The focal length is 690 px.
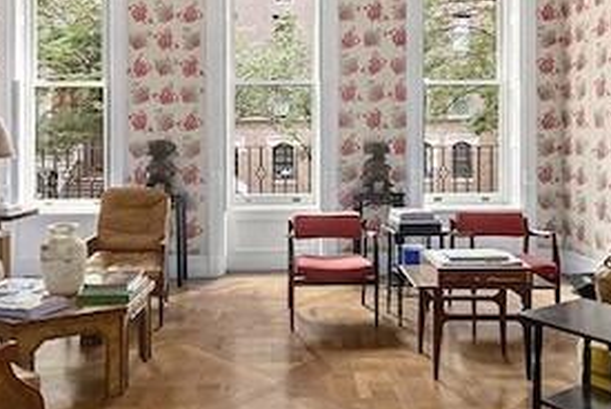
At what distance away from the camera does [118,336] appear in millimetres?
3587

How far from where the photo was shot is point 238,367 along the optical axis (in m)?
4.13

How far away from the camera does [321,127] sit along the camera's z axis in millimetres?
6571

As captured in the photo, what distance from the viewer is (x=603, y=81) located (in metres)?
5.97

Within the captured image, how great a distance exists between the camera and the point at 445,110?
22.4 ft

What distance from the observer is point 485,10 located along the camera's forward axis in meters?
6.79

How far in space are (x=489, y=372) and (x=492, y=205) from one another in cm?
306

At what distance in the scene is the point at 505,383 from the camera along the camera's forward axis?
399 cm

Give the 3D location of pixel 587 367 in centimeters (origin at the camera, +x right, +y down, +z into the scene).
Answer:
(111, 64, 296)

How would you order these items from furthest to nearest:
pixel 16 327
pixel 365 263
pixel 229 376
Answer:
pixel 365 263, pixel 229 376, pixel 16 327

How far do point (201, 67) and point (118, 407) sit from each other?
146 inches

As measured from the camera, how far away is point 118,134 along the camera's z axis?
20.7 feet

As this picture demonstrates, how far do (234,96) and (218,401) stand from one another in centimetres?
366

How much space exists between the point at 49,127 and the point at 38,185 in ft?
1.87

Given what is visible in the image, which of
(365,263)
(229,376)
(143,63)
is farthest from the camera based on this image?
(143,63)

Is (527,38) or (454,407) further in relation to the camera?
(527,38)

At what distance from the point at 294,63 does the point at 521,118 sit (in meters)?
2.22

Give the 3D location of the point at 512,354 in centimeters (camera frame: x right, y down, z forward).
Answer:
(125, 91, 452)

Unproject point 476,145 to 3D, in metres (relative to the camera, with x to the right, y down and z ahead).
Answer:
(1.65, -0.60, 6.92)

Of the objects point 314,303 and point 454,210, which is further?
point 454,210

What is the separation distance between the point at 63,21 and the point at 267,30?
78.2 inches

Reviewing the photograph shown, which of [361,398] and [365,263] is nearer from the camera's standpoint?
[361,398]

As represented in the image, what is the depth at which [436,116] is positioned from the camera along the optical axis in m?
6.82
